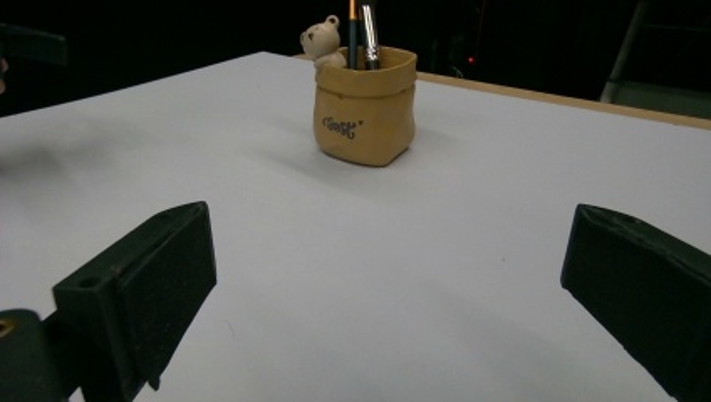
[request] Depth estimate for the pens near [371, 39], please. Use cm. Roughly is fine. Spell it out.
[reply] twenty-nine centimetres
[request] Depth estimate for pixel [455, 305], please. Use cm. Roughly is fine. Spell it out.
[reply] eighteen centimetres
[request] Depth estimate for pixel [426, 352], please. Use cm. Roughly is fine. Spell it out.
[reply] sixteen centimetres
[request] Depth estimate for pixel [498, 193], please. Use cm. Roughly is fine. Spell it out.
[reply] twenty-five centimetres
[request] Depth estimate for pixel [401, 275], please. Use cm. Roughly is fine. Spell it out.
[reply] twenty centimetres
[request] Depth estimate for pixel [470, 218], please. Use cm. Roughly is fine. Spell it out.
[reply] twenty-three centimetres
